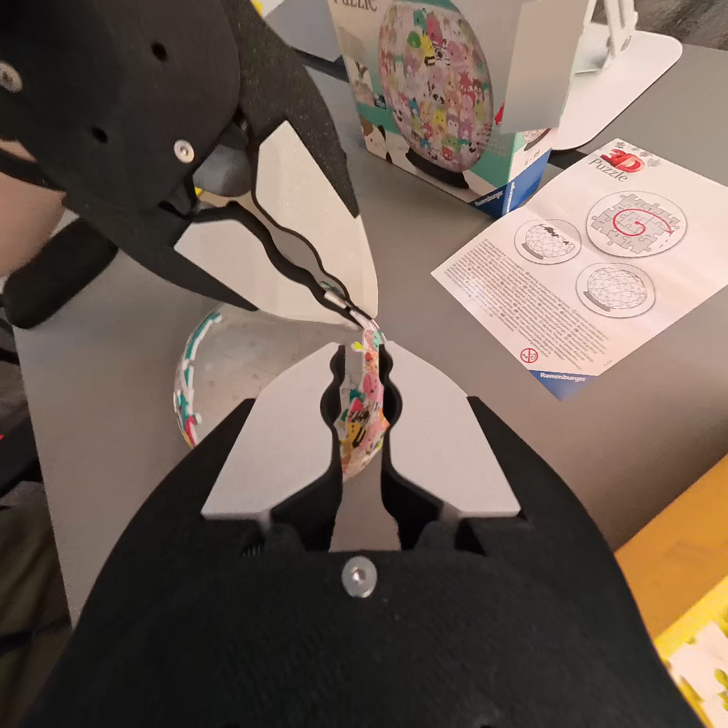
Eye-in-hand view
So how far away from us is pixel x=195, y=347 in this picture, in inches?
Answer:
~6 in
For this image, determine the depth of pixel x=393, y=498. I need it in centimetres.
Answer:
~7 cm
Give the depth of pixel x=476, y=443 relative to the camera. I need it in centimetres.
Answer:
~8 cm
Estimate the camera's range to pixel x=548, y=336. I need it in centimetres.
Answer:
~23 cm
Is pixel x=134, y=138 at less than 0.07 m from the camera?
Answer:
no
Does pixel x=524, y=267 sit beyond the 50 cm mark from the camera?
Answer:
no
